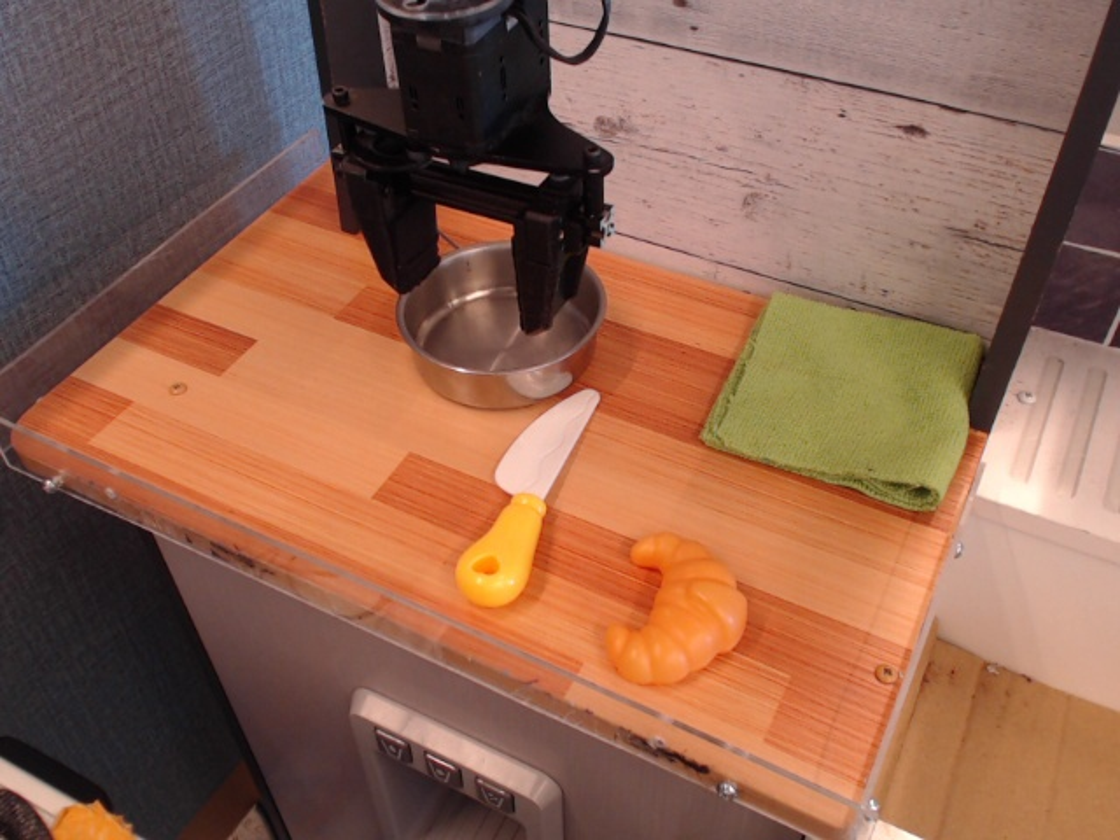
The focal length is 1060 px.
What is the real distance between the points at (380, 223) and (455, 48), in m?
0.076
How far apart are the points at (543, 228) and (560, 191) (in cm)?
1.2
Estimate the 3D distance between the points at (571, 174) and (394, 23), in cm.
6.4
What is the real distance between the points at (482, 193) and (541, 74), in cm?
4.2
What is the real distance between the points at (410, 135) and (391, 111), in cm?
1.8
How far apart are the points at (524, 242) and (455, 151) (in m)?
0.034
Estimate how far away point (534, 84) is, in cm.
33.4
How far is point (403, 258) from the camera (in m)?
0.371
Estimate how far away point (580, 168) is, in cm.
31.0
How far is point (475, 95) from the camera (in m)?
0.306
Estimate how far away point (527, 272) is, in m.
0.337
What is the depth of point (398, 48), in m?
0.306
